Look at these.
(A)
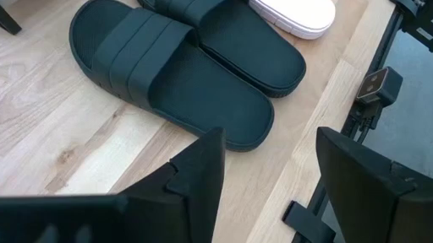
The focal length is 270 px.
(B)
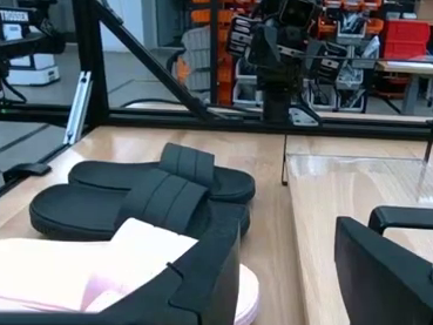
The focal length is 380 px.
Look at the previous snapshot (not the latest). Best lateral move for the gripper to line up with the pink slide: right.
